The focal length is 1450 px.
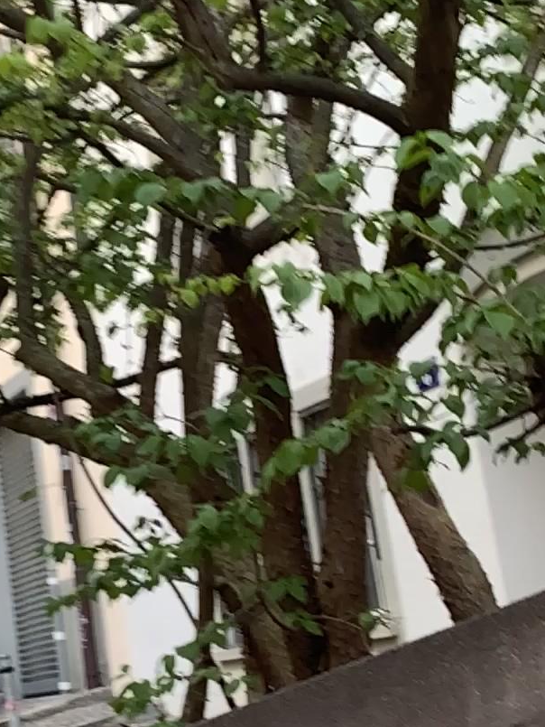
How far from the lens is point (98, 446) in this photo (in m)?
2.43

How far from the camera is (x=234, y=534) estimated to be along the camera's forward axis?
7.13ft

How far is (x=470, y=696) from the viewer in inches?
72.3

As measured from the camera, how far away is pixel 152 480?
7.86 ft
